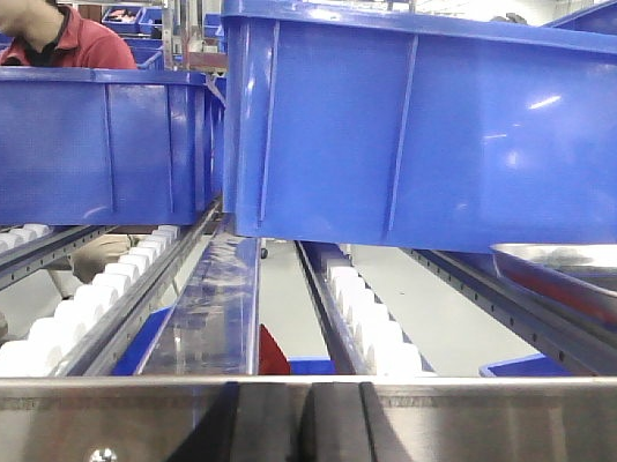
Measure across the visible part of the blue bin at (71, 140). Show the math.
Real size ≈ 17.4 cm
Opposite edges: (71, 68), (71, 223)
Size in the image = 223 − 68 = 155 px
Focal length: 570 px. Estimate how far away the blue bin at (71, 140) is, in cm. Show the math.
Distance from the camera = focal length × real size / size in the image = 570 × 17.4 / 155 = 64.0 cm
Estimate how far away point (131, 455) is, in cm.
15.0
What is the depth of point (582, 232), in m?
0.46
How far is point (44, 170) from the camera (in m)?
0.65
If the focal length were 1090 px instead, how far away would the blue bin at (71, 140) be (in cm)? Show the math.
Distance from the camera = focal length × real size / size in the image = 1090 × 17.4 / 155 = 122.4 cm
